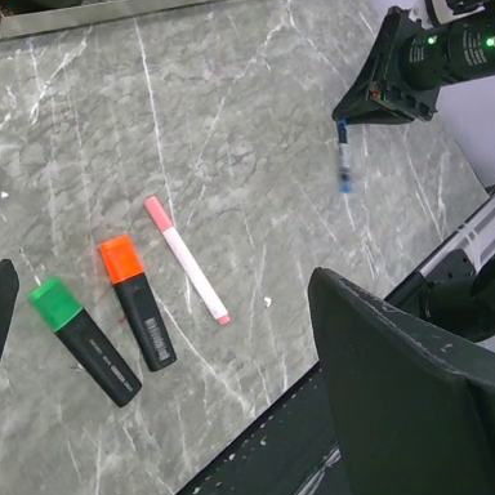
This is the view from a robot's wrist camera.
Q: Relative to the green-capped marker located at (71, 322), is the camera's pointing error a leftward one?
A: No.
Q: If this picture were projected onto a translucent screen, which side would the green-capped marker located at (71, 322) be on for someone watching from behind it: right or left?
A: Right.
